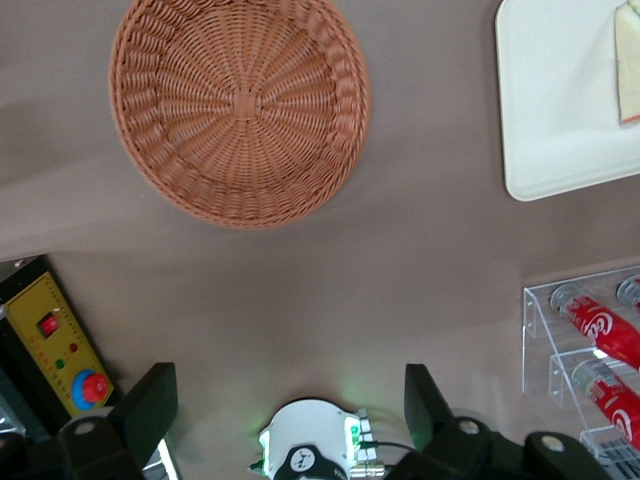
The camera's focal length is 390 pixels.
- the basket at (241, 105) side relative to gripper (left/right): Left
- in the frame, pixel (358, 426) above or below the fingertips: Below
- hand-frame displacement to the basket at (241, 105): Left: 8.5 cm, up: 16.9 cm, forward: 34.3 cm
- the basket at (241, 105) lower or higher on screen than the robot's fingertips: Higher
